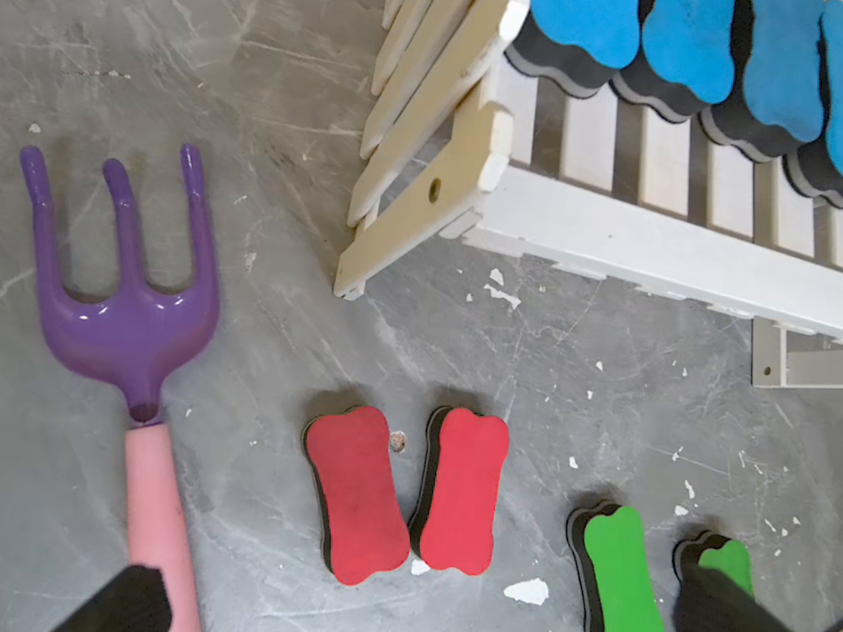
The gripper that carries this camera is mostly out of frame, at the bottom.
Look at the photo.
left shift needed to align gripper with the red eraser seen at (347, 438)? Return a boolean.
Answer: true
what's the side-to-side gap from the fingers to the purple garden fork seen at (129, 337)
Answer: 12.4 centimeters to the left, more or less.
